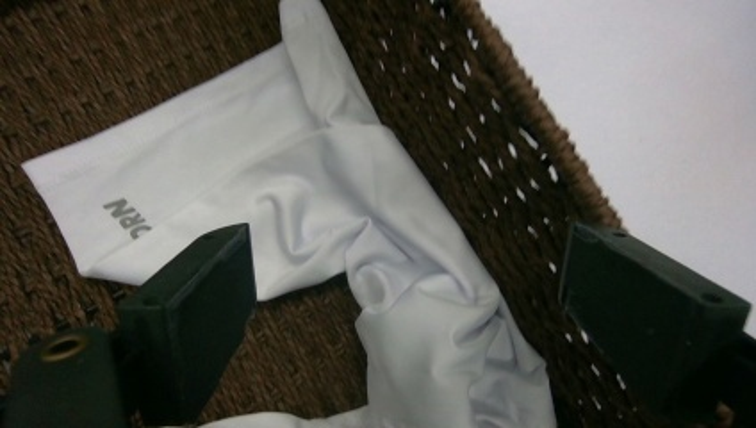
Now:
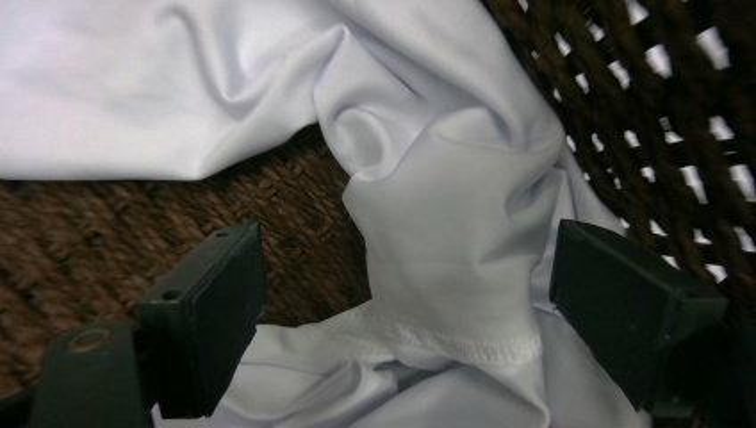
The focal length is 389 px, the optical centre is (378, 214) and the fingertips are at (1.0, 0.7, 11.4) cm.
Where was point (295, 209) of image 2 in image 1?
[320, 328]
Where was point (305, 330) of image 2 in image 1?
[315, 423]
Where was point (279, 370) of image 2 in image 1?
out of view
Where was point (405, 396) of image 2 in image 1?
out of view
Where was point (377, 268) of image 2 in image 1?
[373, 377]
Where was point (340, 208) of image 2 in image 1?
[353, 331]
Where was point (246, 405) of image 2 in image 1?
out of view
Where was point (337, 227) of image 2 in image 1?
[349, 345]
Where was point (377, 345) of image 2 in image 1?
out of view
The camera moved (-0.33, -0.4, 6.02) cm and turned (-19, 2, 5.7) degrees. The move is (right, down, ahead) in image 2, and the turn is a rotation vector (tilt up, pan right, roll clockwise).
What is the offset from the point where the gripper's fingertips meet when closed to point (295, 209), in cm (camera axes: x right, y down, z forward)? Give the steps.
Same point in image 1: (320, 328)
Lens distortion: small
With the camera's turn undone = (320, 328) rotated by (19, -2, -5.7) degrees = (314, 202)
Shift in x = 314 - 295 = 19 px
Pixels from centre = 314 - 378 = -64 px
Depth = (focal length * move right - pixels from centre * move ahead) / shift = (389 * (-0.33) - (-64) * 6.02) / 19 = (-128.37 - (-385.28)) / 19 = 256.91 / 19 = 13.5 cm
Right of the camera = (x - centre x) * depth / focal length = (295 - 378) * 13.5 / 389 = -2.9 cm
Down from the camera = (y - centre y) * depth / focal length = (209 - 214) * 13.5 / 389 = -0.2 cm
Offset = (right, down, depth) - fingertips = (-2.9, -0.2, 13.5) - (1.0, 0.7, 11.4) = (-3.9, -0.9, 2.1) cm
Is that point where the fingertips would close? no
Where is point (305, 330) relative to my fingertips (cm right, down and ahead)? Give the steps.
Same point in image 1: (315, 423)
Lens distortion: small
With the camera's turn undone = (315, 423) rotated by (19, -2, -5.7) degrees = (322, 283)
Shift in y = 283 - 330 = -47 px
Pixels from centre = 283 - 214 = 69 px
Depth = (focal length * move down - pixels from centre * move ahead) / shift = (389 * (-0.4) - 69 * 6.02) / (-47) = (-155.6 - 415.38) / (-47) = -570.98 / (-47) = 12.1 cm
Right of the camera = (x - centre x) * depth / focal length = (305 - 378) * 12.1 / 389 = -2.3 cm
Down from the camera = (y - centre y) * depth / focal length = (330 - 214) * 12.1 / 389 = 3.6 cm
Offset = (right, down, depth) - fingertips = (-2.3, 3.6, 12.1) - (1.0, 0.7, 11.4) = (-3.3, 2.9, 0.7) cm
Is that point where the fingertips would close? no
